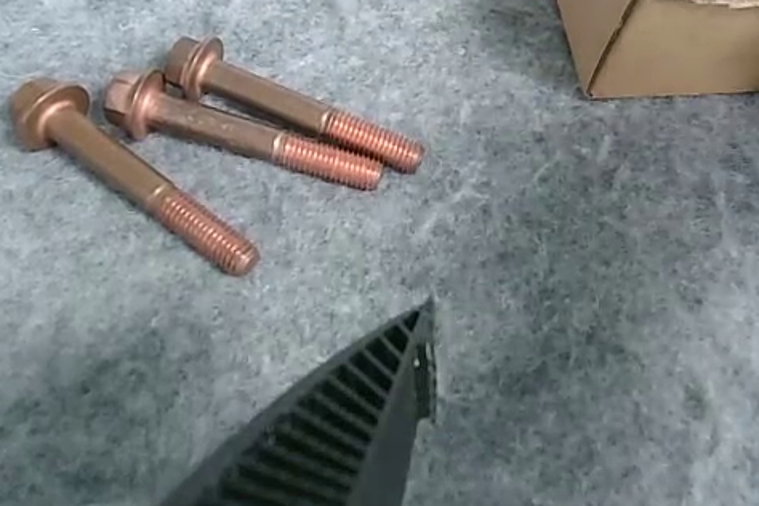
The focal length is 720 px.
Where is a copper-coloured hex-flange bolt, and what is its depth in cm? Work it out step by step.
Location: (48, 108)
Opposite edges: (15, 94), (241, 233)
Size in the image = √((241 − 15)² + (233 − 94)²) = 265 px
Actual size ≈ 6.9 cm
Depth = focal length × actual size ÷ size in the image = 720 × 6.9 ÷ 265 = 18.7 cm
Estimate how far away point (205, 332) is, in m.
0.181
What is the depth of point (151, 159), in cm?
20.1
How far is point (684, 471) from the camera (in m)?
0.183
